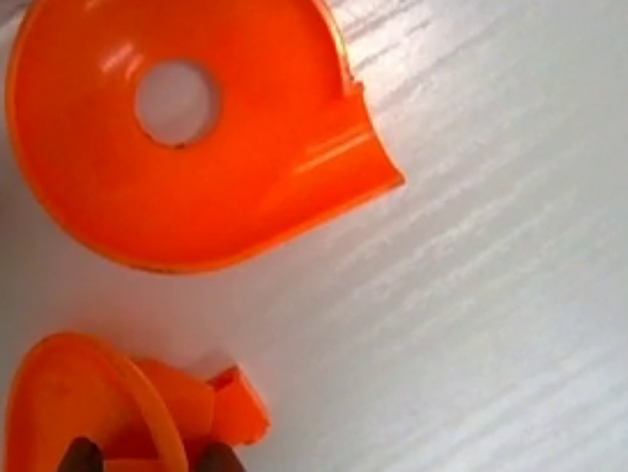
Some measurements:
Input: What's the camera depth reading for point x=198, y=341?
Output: 5.9 in
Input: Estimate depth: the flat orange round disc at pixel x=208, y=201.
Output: 5.2 in
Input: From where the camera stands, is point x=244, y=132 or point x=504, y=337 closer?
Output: point x=244, y=132
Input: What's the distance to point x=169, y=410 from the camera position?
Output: 5.4 in
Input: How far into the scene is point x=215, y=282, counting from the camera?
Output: 5.8 in
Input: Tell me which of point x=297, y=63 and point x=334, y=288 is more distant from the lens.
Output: point x=334, y=288
